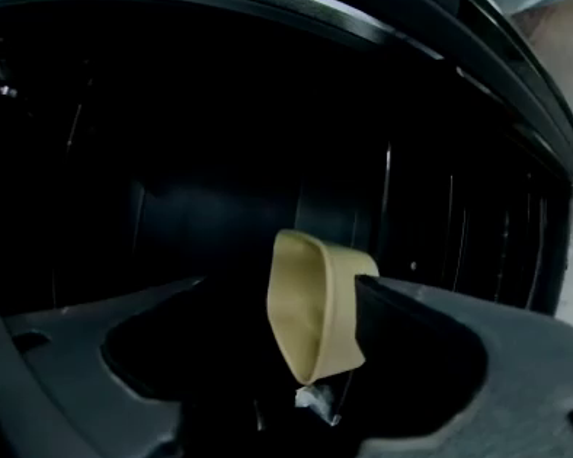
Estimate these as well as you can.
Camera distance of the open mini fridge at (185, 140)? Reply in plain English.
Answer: Looking through the camera, the open mini fridge at (185, 140) is about 34.0 centimeters away.
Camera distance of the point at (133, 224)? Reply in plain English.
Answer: Looking through the camera, the point at (133, 224) is about 35.5 centimeters away.
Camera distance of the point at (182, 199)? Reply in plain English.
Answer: Looking through the camera, the point at (182, 199) is about 36.3 centimeters away.
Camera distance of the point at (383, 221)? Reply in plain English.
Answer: Looking through the camera, the point at (383, 221) is about 44.1 centimeters away.
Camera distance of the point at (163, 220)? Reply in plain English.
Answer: Looking through the camera, the point at (163, 220) is about 36.3 centimeters away.
